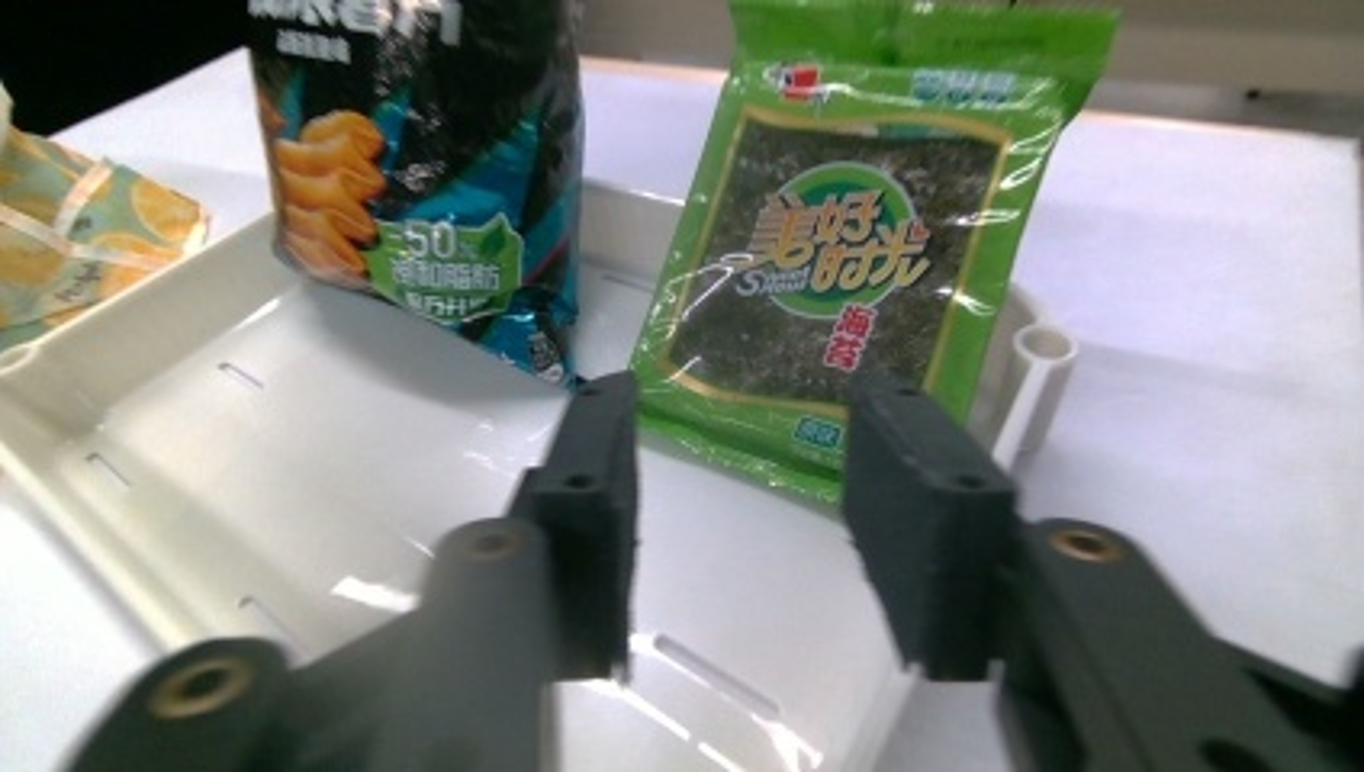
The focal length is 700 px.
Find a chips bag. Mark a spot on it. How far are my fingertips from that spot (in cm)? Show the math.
Where the fingertips would meet: at (735, 425), depth ≈ 11.2 cm
Chips bag: at (419, 98), depth ≈ 20.9 cm
Forward = object depth - fingertip depth = 20.9 - 11.2 = 9.7 cm
Right of the fingertips ≈ -8.7 cm
Down from the fingertips ≈ -9.3 cm
Distance = √(forward² + right² + down²) = √(9.7² + (-8.7)² + (-9.3)²) = 16.0 cm
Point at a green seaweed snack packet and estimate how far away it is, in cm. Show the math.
Position in the image: (895, 107)
Edge pixels: (695, 181), (1008, 268)
Size in the image = √((1008 - 695)² + (268 - 181)²) = 325 px
Real size ≈ 10.3 cm
Depth = focal length · real size / size in the image = 700 · 10.3 / 325 = 22.2 cm
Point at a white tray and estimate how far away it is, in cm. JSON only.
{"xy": [258, 432], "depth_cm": 26.0}
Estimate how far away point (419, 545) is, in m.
0.21
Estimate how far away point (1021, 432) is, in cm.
17.5
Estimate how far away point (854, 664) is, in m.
0.17
